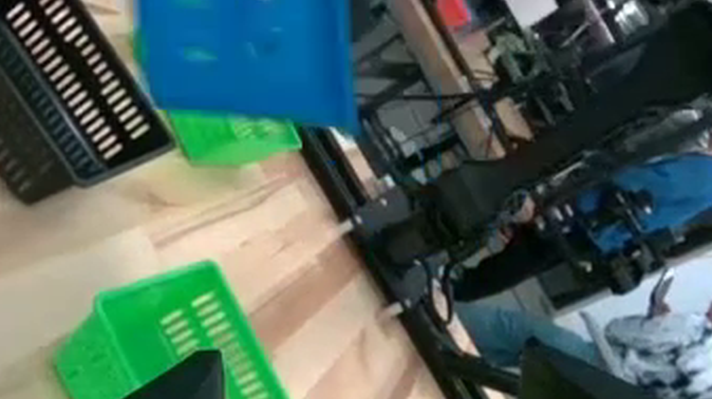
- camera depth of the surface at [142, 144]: 45.5 centimeters
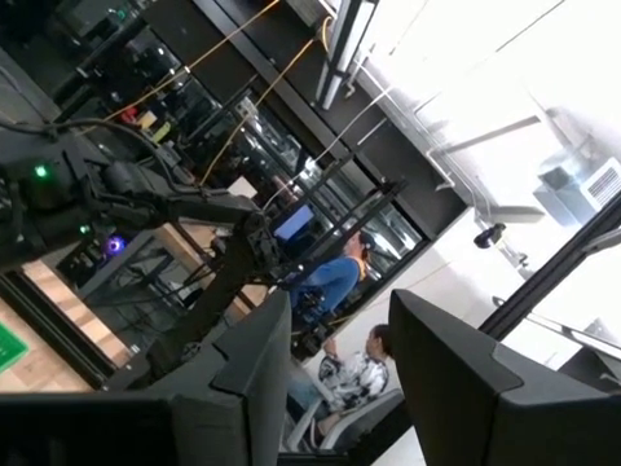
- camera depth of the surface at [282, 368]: 8.8 centimeters
